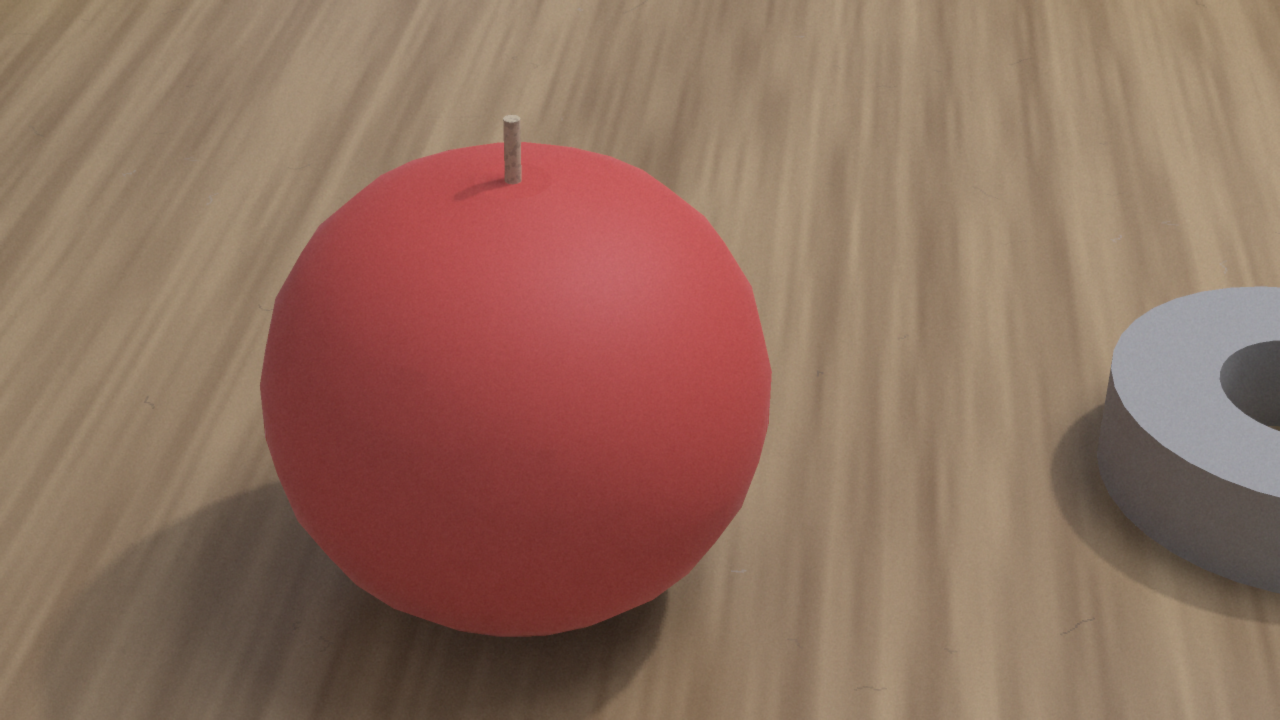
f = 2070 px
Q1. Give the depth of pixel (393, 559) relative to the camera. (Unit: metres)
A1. 0.301

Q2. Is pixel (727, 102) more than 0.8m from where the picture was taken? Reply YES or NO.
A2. NO

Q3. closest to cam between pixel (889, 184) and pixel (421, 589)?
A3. pixel (421, 589)

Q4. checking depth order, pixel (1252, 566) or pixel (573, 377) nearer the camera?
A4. pixel (573, 377)

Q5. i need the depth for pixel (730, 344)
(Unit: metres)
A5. 0.306

